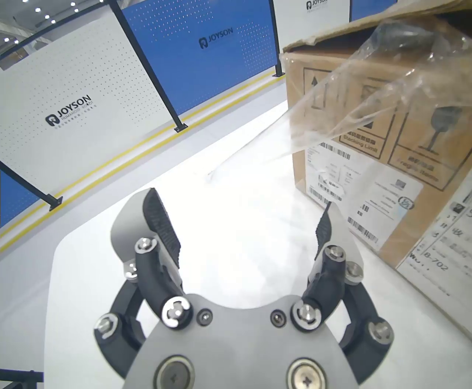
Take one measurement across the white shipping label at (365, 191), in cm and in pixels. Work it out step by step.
Actual size ≈ 9.5 cm
Edge pixels: (310, 147), (401, 219)
Apparent size = √((401 − 310)² + (219 − 147)²) = 116 px
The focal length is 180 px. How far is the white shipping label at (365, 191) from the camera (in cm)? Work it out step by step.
Distance from the camera = focal length × actual size / apparent size = 180 × 9.5 / 116 = 14.7 cm
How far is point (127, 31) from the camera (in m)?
1.322
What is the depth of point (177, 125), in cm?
190.3
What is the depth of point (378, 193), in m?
0.130
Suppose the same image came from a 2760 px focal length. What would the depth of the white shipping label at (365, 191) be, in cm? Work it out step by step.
Distance from the camera = focal length × actual size / apparent size = 2760 × 9.5 / 116 = 226.0 cm
